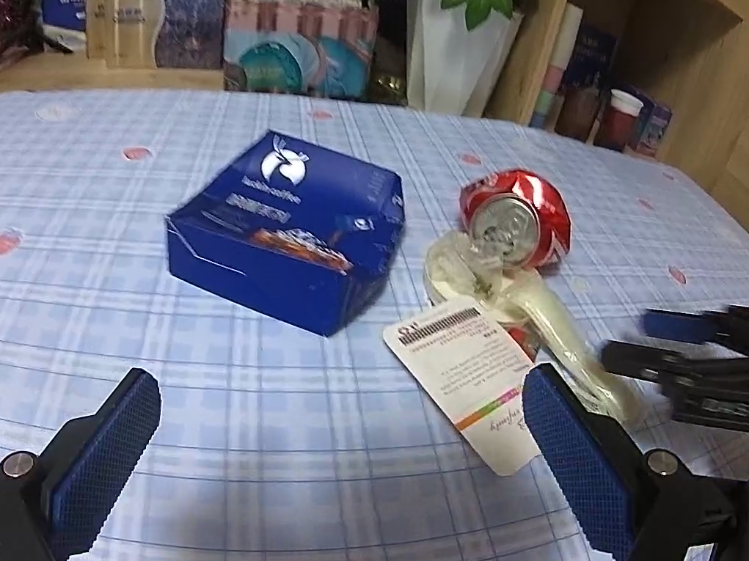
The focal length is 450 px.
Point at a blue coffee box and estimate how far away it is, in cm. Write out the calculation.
Pixel: (290, 229)
Endpoints: (192, 197), (393, 266)
Size in the image = sqrt((393 - 192)^2 + (266 - 197)^2) = 213 px
Actual size ≈ 14.9 cm
Depth = focal length * actual size / size in the image = 450 * 14.9 / 213 = 31.5 cm
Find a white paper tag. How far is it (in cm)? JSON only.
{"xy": [466, 376], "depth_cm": 22.3}
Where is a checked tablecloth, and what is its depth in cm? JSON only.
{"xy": [48, 310], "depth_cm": 23.2}
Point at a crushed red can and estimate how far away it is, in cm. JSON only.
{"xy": [518, 218], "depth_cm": 29.6}
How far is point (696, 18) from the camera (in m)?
0.604
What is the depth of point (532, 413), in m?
0.103
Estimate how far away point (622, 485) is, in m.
0.060
